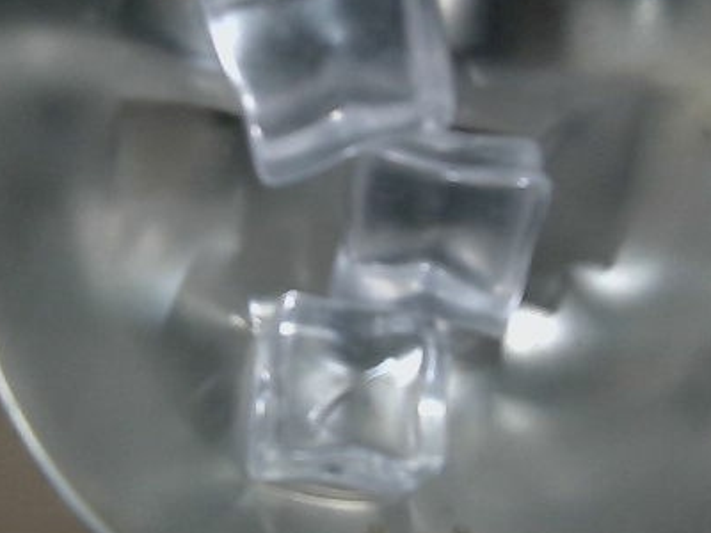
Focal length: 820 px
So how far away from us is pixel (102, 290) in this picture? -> It's roughly 6.8 in from the lens.
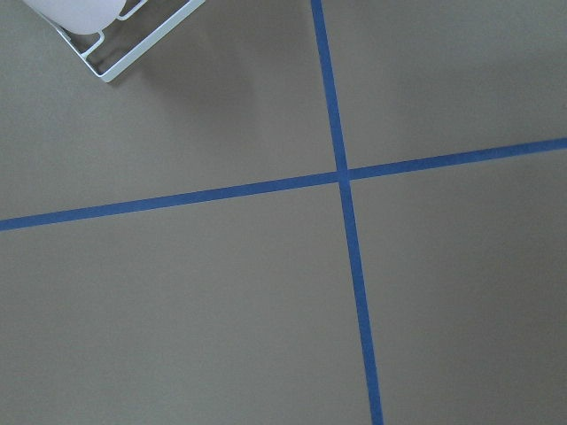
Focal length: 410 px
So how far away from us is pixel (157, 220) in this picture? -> It's roughly 15.0 in from the lens.
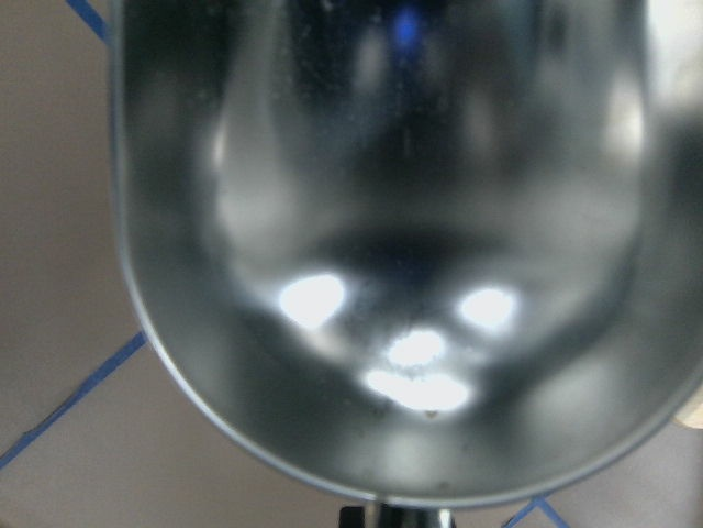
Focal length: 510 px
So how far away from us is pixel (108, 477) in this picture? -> It's roughly 16.3 in from the lens.
